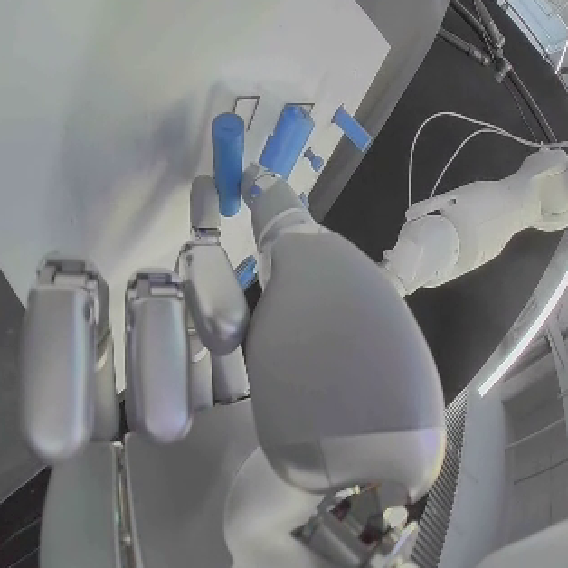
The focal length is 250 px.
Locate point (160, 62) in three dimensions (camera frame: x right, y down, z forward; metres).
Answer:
(-0.044, -0.065, 0.067)

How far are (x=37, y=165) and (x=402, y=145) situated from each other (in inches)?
32.28

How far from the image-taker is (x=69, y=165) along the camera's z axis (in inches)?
2.45

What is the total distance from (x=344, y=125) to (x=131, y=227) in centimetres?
21.1

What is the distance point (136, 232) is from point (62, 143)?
0.07 metres

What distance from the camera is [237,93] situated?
0.363 ft

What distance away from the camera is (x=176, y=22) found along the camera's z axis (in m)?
0.06

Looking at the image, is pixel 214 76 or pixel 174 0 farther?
pixel 214 76

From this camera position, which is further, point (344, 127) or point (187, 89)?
point (344, 127)

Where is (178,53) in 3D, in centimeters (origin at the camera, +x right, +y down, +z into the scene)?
(-3.9, -7.1, 7.0)

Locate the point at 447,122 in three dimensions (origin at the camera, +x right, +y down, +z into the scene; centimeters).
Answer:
(49.0, -35.8, 56.5)

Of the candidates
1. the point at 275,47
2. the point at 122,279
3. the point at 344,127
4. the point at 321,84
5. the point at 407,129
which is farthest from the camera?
the point at 407,129

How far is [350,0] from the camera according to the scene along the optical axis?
12.3cm

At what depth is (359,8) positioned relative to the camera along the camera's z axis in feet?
0.45

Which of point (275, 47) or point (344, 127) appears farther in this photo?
point (344, 127)

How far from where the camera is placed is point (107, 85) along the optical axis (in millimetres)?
56

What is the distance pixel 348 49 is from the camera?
0.552ft

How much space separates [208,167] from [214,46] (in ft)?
0.20

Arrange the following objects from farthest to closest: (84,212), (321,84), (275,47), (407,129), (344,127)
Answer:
1. (407,129)
2. (344,127)
3. (321,84)
4. (275,47)
5. (84,212)

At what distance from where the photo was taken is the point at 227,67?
3.68 inches

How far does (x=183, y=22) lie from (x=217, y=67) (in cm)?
2.8

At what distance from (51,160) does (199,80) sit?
6.7 cm

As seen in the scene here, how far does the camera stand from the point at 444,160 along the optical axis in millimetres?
622
